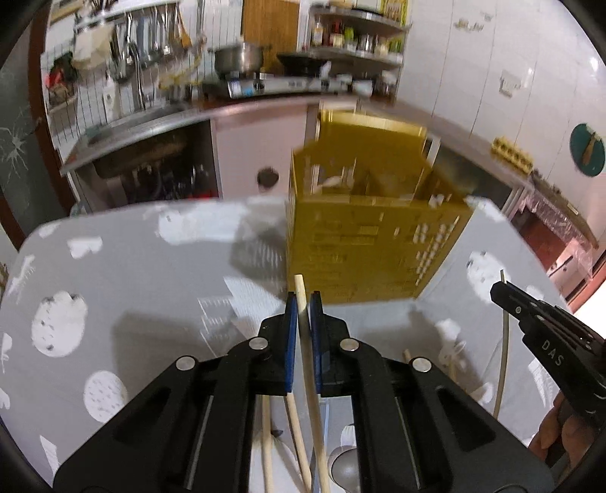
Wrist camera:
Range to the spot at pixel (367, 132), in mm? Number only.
184
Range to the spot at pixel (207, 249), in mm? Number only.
262
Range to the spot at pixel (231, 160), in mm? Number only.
985
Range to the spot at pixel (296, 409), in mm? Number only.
155
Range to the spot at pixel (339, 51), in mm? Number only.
1242
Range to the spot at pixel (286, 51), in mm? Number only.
1215
